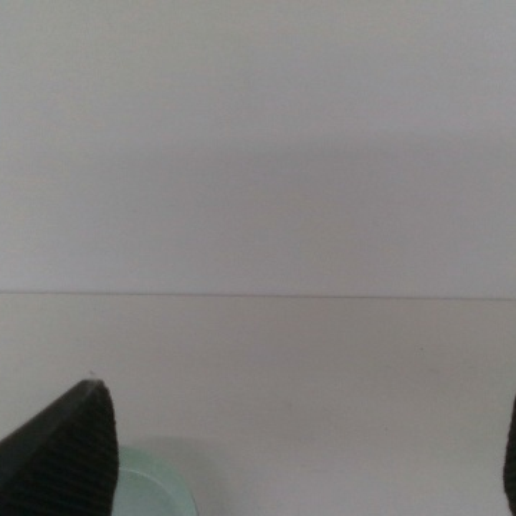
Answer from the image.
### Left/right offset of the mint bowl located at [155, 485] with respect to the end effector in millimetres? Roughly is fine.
Left: 98 mm.

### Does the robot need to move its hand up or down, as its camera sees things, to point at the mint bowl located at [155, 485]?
Down.

